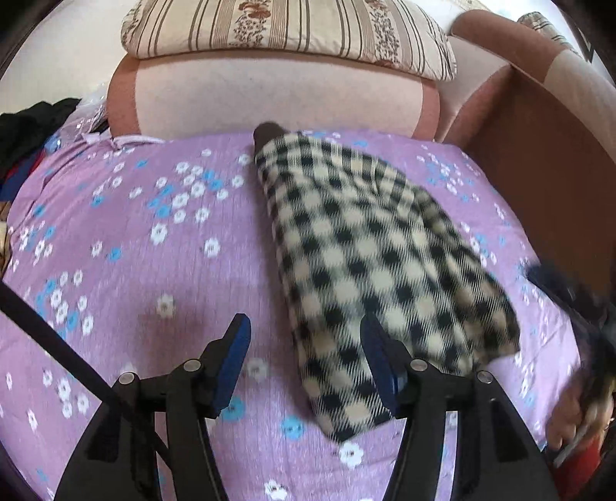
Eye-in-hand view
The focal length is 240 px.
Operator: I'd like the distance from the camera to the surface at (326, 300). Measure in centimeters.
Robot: 17.7cm
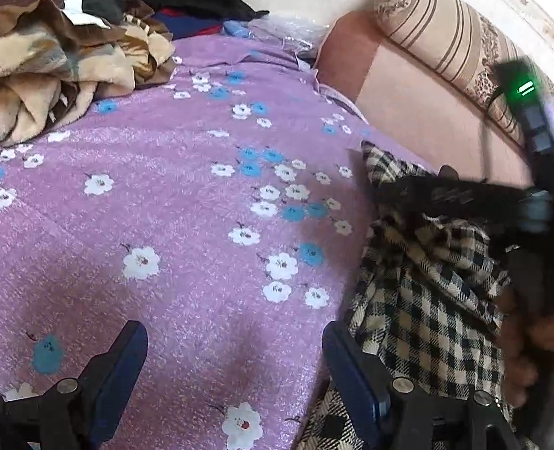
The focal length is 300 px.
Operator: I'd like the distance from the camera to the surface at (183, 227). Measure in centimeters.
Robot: 20.6cm
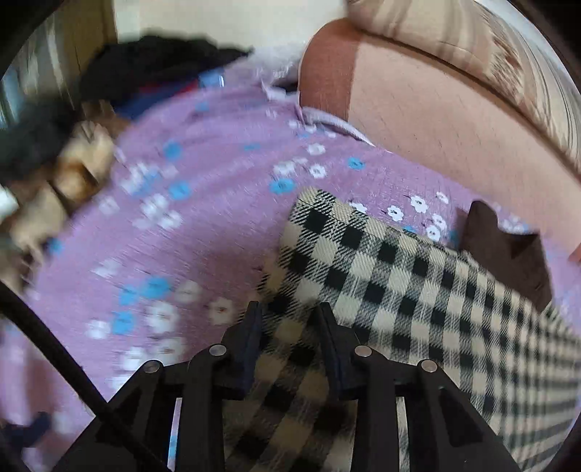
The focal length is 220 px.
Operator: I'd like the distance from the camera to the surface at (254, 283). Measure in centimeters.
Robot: 16.1cm
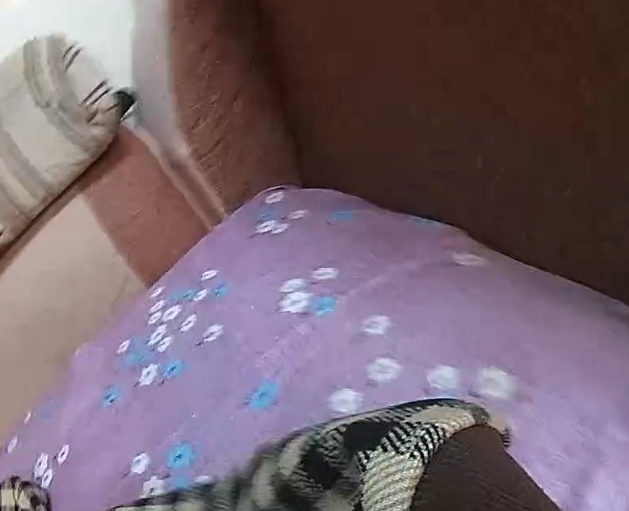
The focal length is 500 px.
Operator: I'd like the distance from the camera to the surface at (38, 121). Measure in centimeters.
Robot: 61.0cm
